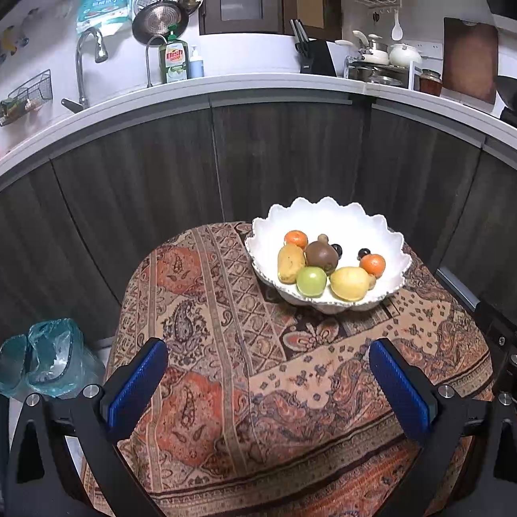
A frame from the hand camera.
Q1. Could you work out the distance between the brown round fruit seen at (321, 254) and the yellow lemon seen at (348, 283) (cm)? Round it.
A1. approx. 7 cm

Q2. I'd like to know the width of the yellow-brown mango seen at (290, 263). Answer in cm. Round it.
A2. approx. 5 cm

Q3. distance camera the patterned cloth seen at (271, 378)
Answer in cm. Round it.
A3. approx. 30 cm

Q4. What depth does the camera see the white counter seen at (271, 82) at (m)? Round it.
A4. approx. 0.44 m

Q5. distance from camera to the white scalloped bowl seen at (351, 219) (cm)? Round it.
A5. approx. 49 cm

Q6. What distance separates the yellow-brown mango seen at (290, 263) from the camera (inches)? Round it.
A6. approx. 16 in

